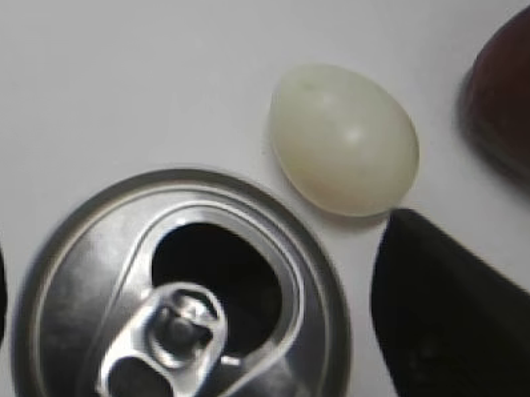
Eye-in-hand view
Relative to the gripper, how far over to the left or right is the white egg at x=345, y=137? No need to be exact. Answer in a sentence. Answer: The left-right offset of the white egg at x=345, y=137 with respect to the end effector is 5 centimeters to the right.
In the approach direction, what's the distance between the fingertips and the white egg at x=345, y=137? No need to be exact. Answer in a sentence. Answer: To be level with the white egg at x=345, y=137, the gripper must still advance 9 centimeters.
